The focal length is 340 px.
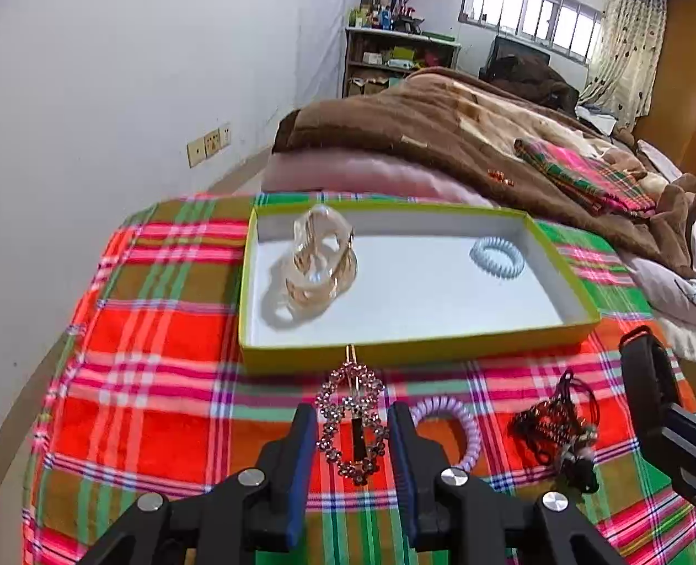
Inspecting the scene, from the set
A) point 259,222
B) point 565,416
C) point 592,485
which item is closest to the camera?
point 592,485

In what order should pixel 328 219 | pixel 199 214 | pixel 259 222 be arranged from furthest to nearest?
pixel 199 214 > pixel 259 222 > pixel 328 219

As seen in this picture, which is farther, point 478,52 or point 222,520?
point 478,52

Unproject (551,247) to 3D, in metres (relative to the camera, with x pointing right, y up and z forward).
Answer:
(0.200, 0.041, 0.292)

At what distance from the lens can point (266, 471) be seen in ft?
0.258

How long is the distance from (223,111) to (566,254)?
1.234 metres

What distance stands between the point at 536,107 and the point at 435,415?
70.53 inches

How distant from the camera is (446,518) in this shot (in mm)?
63

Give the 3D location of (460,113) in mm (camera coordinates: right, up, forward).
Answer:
(267, 418, 720)

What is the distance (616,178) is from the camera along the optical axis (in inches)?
28.19

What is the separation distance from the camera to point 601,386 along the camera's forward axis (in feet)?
0.704

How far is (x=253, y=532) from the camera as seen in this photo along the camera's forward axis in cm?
6.0

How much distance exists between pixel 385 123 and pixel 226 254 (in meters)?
0.367

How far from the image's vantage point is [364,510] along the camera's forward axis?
151 millimetres

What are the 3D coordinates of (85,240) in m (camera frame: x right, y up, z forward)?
(-0.705, 0.139, 0.714)

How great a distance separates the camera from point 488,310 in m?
0.261

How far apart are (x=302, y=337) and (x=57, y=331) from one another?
87.3 centimetres

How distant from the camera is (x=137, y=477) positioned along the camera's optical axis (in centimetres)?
14.3

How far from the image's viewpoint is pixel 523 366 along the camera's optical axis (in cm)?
22.5

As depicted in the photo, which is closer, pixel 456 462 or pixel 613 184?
pixel 456 462

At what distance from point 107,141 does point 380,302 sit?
0.886 meters

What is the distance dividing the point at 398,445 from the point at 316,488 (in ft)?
0.317
